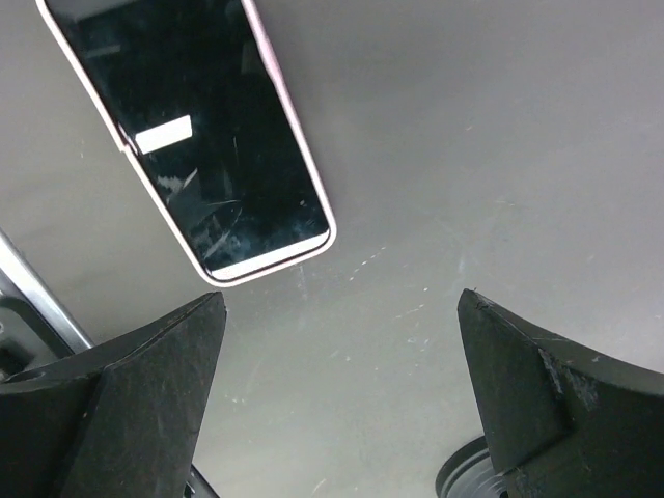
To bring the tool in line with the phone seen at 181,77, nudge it left.
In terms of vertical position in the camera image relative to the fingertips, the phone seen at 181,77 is further up.
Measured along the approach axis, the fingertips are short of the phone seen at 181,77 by 9 centimeters.
